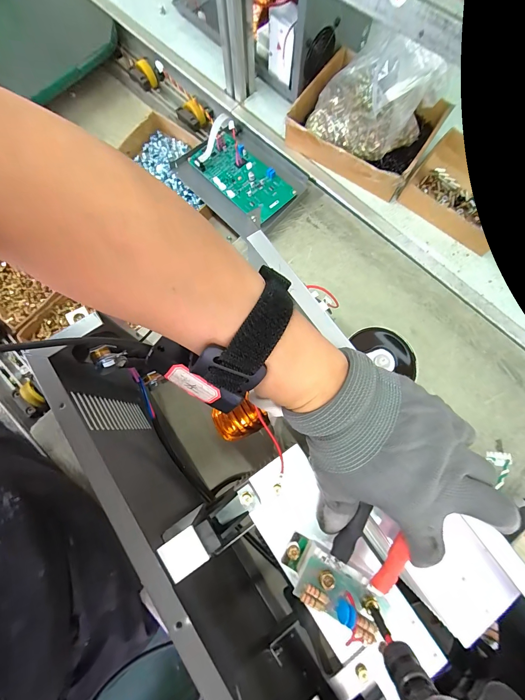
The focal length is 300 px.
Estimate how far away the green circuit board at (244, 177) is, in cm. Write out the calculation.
Opposite edges: (214, 140), (284, 208)
True size ~ 16.8 cm
Size in the image = sqrt((284 - 214)**2 + (208 - 140)**2) = 98 px
Depth = focal length * true size / size in the image = 300 * 16.8 / 98 = 51.4 cm
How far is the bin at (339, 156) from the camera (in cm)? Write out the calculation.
Opposite edges: (302, 90), (421, 155)
True size ~ 21.2 cm
Size in the image = sqrt((421 - 302)**2 + (155 - 90)**2) = 136 px
Depth = focal length * true size / size in the image = 300 * 21.2 / 136 = 46.8 cm
